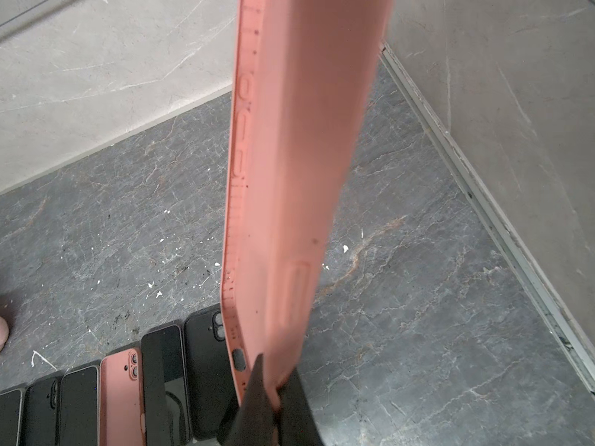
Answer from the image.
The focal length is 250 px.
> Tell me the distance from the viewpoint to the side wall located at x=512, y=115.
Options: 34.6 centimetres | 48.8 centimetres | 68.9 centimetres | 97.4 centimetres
34.6 centimetres
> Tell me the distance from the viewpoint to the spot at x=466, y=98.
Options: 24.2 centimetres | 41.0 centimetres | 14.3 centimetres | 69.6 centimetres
41.0 centimetres
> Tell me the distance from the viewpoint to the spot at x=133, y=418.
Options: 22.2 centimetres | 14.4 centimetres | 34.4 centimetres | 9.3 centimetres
34.4 centimetres
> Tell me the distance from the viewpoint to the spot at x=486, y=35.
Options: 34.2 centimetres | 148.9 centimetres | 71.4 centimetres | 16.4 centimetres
34.2 centimetres
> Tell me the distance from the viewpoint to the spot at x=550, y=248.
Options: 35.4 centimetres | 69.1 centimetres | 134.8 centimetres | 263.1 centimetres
35.4 centimetres
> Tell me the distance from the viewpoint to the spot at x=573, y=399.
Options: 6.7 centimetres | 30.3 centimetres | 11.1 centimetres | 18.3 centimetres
30.3 centimetres
